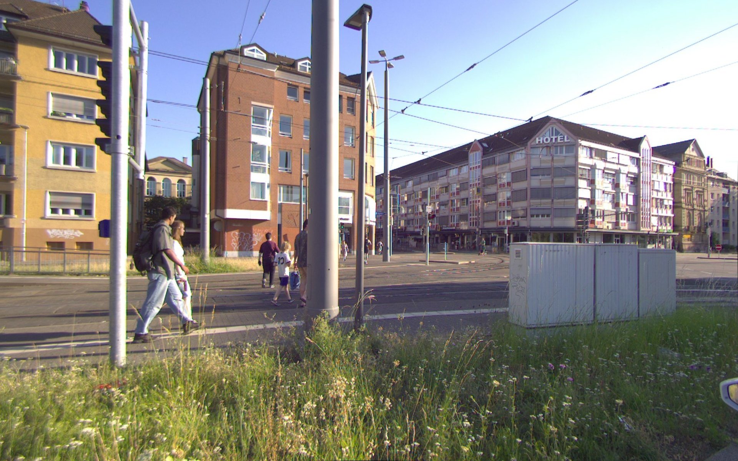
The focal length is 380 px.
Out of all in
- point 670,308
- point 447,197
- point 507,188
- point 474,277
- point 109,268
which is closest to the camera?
point 109,268

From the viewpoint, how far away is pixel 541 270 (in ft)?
16.6

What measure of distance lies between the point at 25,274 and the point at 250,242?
72.6 ft

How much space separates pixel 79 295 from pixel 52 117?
81.9ft

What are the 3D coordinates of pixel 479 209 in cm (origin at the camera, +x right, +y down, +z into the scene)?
(1916, -402, 6760)

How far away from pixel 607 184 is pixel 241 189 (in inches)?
2256

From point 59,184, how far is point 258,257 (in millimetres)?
24440

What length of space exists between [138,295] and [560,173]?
202ft

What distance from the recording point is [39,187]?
2591cm

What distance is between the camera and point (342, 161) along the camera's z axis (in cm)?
4265

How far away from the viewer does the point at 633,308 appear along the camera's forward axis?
18.6ft

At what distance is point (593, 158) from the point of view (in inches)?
2308

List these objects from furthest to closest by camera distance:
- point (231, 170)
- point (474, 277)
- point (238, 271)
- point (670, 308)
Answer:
point (231, 170), point (238, 271), point (474, 277), point (670, 308)

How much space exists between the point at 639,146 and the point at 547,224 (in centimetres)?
2510

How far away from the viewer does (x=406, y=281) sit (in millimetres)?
12539

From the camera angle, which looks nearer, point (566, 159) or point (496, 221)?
point (566, 159)

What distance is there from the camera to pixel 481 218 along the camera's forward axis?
67.8 metres

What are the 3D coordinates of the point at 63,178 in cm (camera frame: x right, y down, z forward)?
(-2162, -368, 2655)

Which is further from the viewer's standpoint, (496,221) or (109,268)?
(496,221)

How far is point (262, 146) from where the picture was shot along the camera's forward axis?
35173 millimetres

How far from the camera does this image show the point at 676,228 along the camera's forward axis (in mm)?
73513

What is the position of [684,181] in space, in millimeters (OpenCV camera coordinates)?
(62172, -9849, 75162)

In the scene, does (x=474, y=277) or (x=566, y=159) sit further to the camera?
(x=566, y=159)
